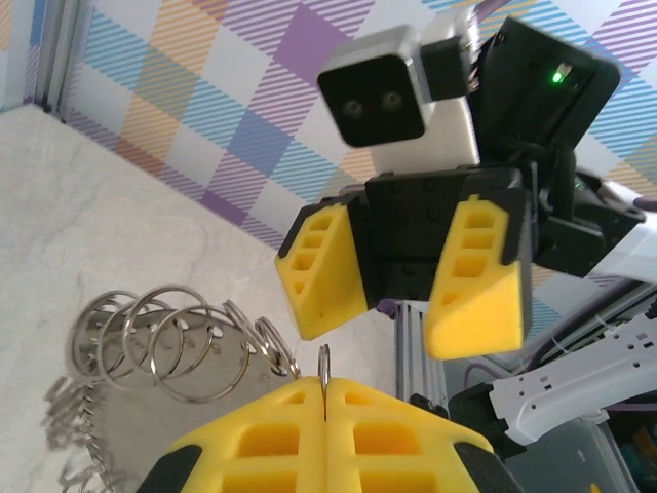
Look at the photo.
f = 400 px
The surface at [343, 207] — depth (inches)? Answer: Around 7.4 inches.
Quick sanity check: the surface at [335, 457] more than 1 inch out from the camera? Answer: Yes.
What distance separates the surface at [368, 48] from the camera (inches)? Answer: Around 6.5 inches.
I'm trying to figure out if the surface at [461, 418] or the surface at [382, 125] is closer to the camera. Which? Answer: The surface at [382, 125].
